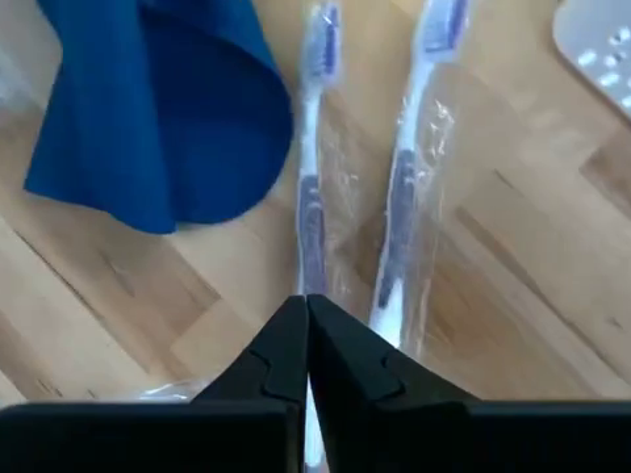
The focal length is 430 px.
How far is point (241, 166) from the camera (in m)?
0.17
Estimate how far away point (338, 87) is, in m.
0.17
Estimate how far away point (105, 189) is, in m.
0.16
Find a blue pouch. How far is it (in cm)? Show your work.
Location: (158, 112)
Endpoints: (45, 116), (292, 116)
Apparent size = 292 - 45 = 247 px
Actual size ≈ 9.9 cm
Distance = focal length · actual size / apparent size = 430 · 9.9 / 247 = 17.2 cm
